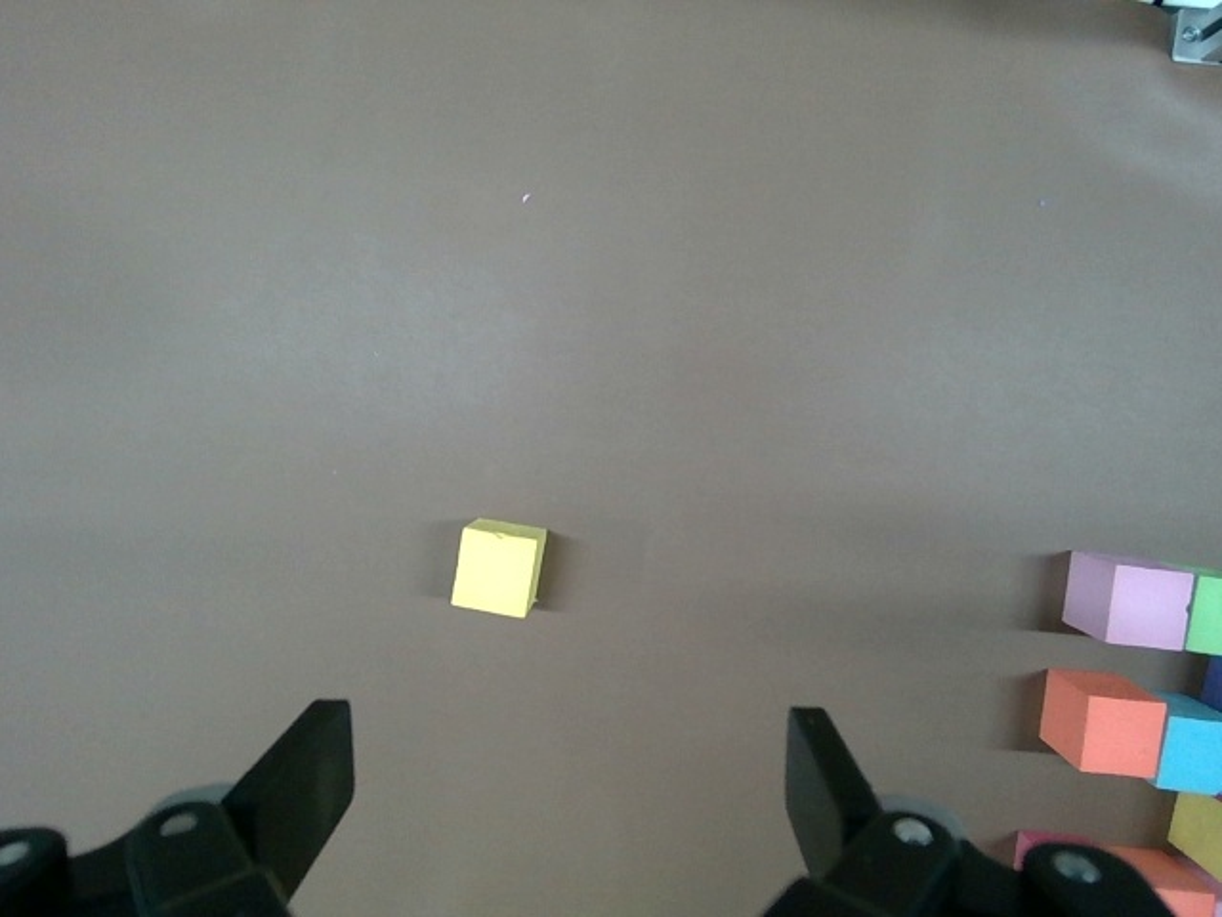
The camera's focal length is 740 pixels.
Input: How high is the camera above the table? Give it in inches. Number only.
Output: 24.6
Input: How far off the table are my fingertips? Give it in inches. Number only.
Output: 18.3
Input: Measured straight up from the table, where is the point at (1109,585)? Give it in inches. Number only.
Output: 2.2
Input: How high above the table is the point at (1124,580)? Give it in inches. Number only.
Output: 2.4
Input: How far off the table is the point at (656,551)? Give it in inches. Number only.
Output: 0.0
